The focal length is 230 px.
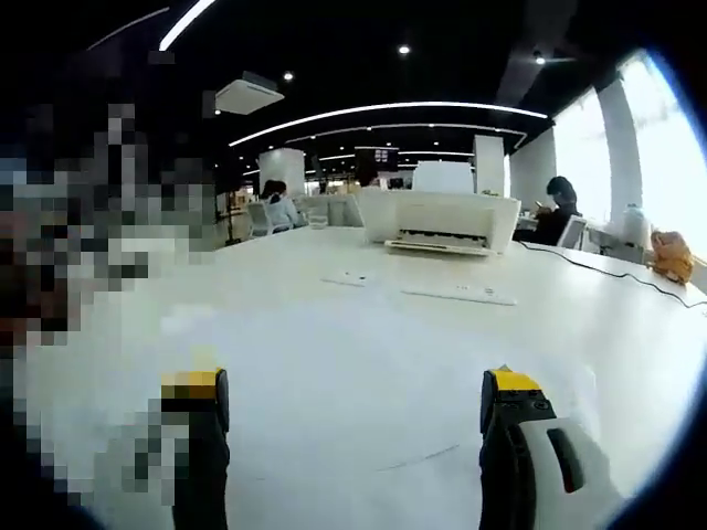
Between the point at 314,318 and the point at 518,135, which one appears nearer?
the point at 314,318

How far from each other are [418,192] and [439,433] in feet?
1.71

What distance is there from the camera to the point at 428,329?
0.725ft

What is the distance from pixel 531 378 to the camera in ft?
0.43

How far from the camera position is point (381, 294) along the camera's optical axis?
1.012ft

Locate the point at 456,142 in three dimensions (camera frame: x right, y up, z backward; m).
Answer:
(2.602, 3.208, -4.891)

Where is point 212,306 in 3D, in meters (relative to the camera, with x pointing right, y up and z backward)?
(-0.192, -0.051, -0.270)

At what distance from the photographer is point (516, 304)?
25.5 cm

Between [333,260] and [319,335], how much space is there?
0.28 metres

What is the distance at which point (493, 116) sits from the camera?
131.77 inches

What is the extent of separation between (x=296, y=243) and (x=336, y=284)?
0.36 metres

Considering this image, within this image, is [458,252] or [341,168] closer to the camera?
[458,252]

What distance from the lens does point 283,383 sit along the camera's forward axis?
151 mm

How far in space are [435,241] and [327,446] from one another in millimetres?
545

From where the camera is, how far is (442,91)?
2.83m

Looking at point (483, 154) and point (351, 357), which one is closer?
point (351, 357)

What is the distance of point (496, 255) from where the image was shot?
502 mm
